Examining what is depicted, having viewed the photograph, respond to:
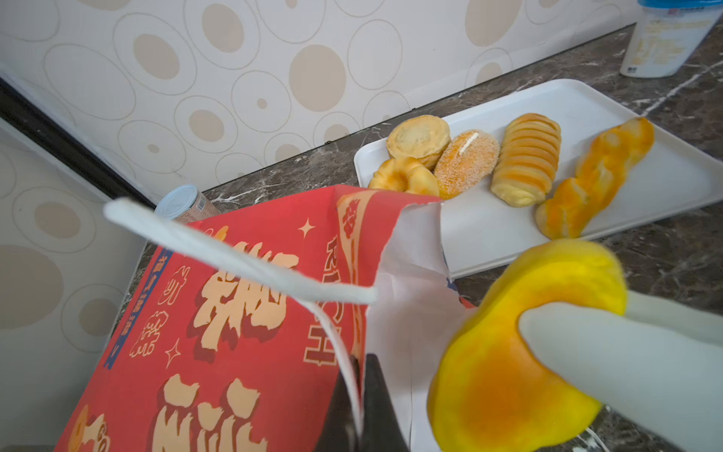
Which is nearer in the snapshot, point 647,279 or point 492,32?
point 647,279

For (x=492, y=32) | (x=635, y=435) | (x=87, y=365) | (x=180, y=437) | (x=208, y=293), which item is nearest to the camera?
(x=180, y=437)

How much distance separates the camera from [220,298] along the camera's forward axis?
15.4 centimetres

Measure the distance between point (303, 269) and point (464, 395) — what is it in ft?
0.338

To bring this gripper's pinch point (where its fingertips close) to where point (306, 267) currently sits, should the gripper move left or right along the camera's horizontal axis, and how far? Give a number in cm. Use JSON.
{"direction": "left", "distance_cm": 2.6}

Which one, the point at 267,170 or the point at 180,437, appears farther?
the point at 267,170

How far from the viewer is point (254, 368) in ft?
0.397

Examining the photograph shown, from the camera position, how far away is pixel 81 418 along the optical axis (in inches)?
6.32

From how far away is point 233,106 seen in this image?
0.465 meters

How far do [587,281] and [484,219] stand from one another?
222mm

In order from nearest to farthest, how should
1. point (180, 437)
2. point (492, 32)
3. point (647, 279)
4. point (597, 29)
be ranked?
1. point (180, 437)
2. point (647, 279)
3. point (492, 32)
4. point (597, 29)

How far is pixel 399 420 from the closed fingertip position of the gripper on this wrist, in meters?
0.073

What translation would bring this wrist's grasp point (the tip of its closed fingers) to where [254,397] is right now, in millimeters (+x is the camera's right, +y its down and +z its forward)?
(-46, 21, 20)

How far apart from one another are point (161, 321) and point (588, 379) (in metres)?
0.234

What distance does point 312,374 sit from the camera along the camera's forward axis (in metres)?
0.105

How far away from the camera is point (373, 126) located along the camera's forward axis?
0.516 meters

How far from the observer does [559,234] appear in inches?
10.44

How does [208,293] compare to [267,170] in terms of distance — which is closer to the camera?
[208,293]

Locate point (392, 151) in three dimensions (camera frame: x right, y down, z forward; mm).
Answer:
(49, -101, 365)

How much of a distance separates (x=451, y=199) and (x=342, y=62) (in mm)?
308

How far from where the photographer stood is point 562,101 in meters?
0.400

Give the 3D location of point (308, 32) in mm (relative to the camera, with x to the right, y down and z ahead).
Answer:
(-82, -298, 416)

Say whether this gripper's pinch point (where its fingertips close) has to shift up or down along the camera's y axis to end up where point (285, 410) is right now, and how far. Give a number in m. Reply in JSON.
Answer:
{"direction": "down", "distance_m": 0.021}

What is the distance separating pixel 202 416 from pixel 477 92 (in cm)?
56.8

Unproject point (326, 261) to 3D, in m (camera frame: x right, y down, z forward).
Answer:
(-0.016, 0.017, 0.128)

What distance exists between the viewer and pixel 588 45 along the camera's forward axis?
18.81 inches

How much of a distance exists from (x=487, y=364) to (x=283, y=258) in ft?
0.390
